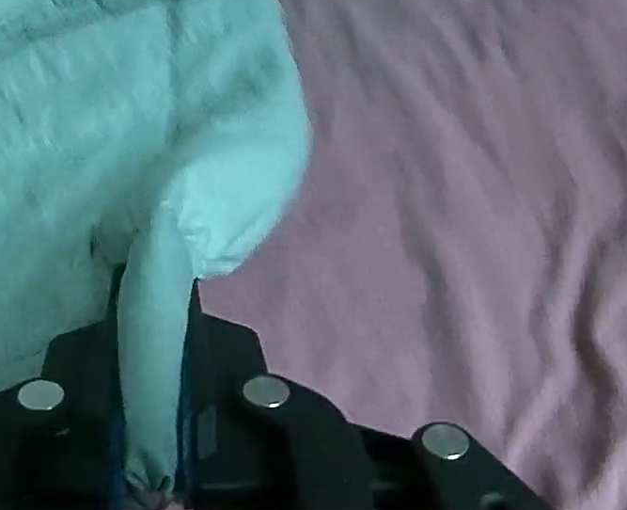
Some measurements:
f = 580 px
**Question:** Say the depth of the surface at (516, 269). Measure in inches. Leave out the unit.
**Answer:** 7.3

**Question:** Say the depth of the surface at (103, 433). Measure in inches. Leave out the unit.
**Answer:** 2.9

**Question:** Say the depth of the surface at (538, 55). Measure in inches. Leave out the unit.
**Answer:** 8.9

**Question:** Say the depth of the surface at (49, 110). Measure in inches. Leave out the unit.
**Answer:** 9.6

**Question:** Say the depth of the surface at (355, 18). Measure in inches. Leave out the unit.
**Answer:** 10.3

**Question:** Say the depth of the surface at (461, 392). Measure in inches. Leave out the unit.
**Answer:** 6.7

